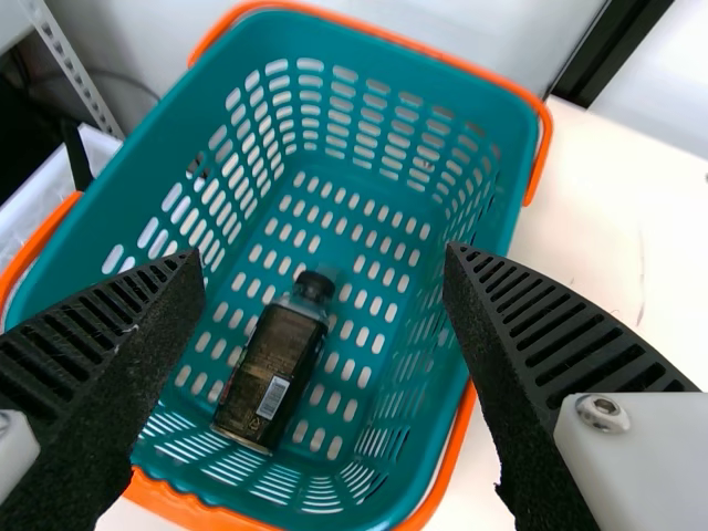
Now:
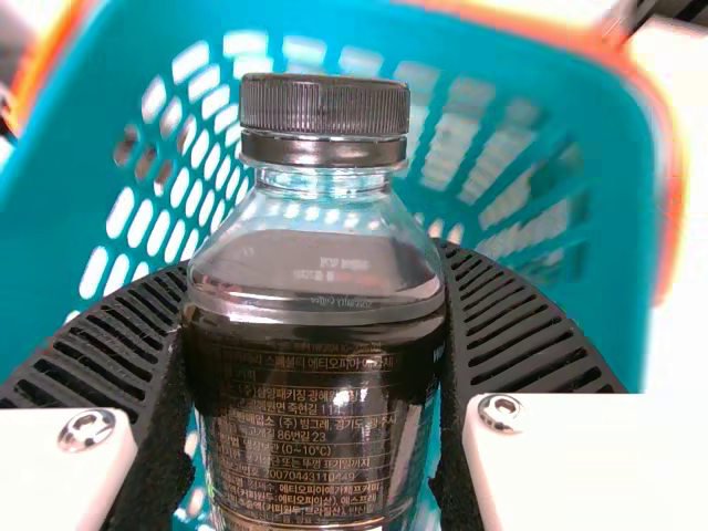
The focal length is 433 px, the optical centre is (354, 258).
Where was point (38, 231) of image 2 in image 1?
[186, 133]
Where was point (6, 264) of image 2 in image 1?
[170, 141]
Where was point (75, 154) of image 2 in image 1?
[212, 104]
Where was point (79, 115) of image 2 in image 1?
[220, 86]
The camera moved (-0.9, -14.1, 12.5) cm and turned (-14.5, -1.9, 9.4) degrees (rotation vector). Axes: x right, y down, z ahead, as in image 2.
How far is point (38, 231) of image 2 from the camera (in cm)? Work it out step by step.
Match in image 1: (186, 133)
Lens distortion: small
Corrected for the turn = (186, 133) rotated by (14.5, 1.9, -9.4) degrees = (156, 38)
Disparity in y = 38 - 231 = -193 px
Pixels from centre = 38 - 258 = -220 px
Depth = (focal length × move down - pixels from centre × move ahead) / disparity = (433 × (-14.1) - (-220) × 12.5) / (-193) = (-6105.3 - (-2750)) / (-193) = -3355.3 / (-193) = 17.4 cm
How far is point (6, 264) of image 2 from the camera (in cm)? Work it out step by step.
Match in image 1: (170, 141)
Lens distortion: small
Corrected for the turn = (170, 141) rotated by (14.5, 1.9, -9.4) degrees = (142, 50)
Disparity in y = 50 - 264 = -214 px
Pixels from centre = 50 - 258 = -208 px
Depth = (focal length × move down - pixels from centre × move ahead) / disparity = (433 × (-14.1) - (-208) × 12.5) / (-214) = (-6105.3 - (-2600)) / (-214) = -3505.3 / (-214) = 16.4 cm
